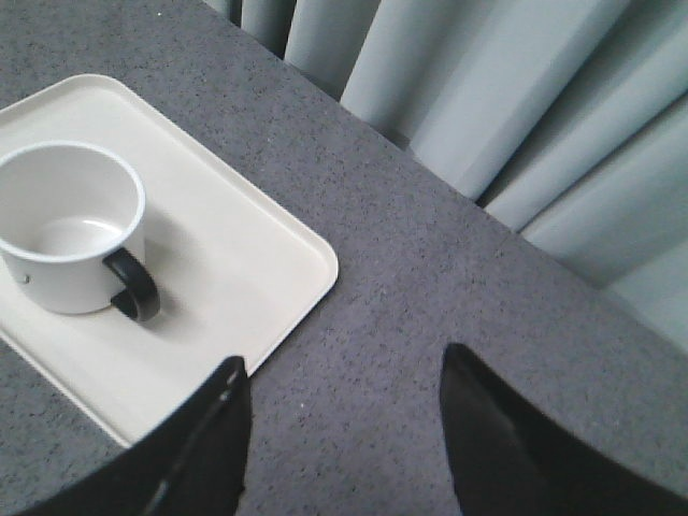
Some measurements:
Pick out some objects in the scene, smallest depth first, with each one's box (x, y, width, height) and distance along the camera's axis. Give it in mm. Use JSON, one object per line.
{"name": "white mug", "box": [0, 141, 160, 180], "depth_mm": 406}
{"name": "white tray", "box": [0, 75, 338, 371], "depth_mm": 429}

